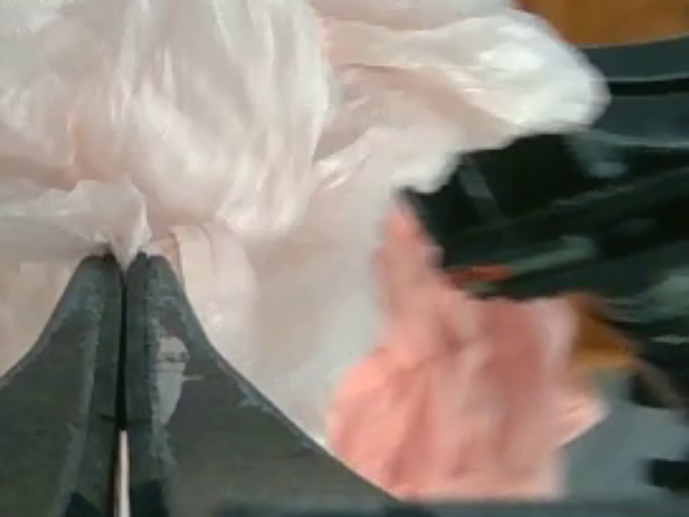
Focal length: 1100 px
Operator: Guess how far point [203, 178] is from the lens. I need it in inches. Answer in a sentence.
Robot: The range from the camera to point [203, 178] is 6.5in.
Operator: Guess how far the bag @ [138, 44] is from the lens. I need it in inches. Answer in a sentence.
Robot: The range from the camera to the bag @ [138, 44] is 6.4in.
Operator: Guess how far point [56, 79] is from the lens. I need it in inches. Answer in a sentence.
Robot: The range from the camera to point [56, 79] is 6.4in.
